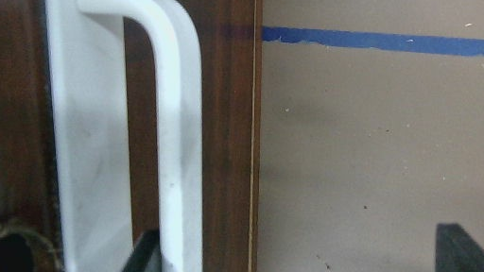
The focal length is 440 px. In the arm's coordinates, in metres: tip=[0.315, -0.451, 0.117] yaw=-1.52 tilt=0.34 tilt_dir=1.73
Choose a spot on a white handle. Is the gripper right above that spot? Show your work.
White handle: pixel (87, 2)
Spot straight below the gripper: (351, 144)
Offset right in the image ≈ -0.047 m
Offset up in the image ≈ 0.084 m
Image right, in the arm's axes = (cos(yaw), sin(yaw)) = (cos(-1.52), sin(-1.52)) = (0.051, -0.999)
Image up, in the arm's axes = (-sin(yaw), cos(yaw)) = (0.999, 0.051)
Move = offset right × image right + offset up × image up = -0.047 × (0.051, -0.999) + 0.084 × (0.999, 0.051) = (0.082, 0.051) m
New position = tip + move = (0.315, -0.451) + (0.082, 0.051) = (0.397, -0.400) m
Length of the move = √(0.082² + 0.051²) = 0.097 m
Lined up (within 0.02 m)? 0.097 ≥ 0.02, so no
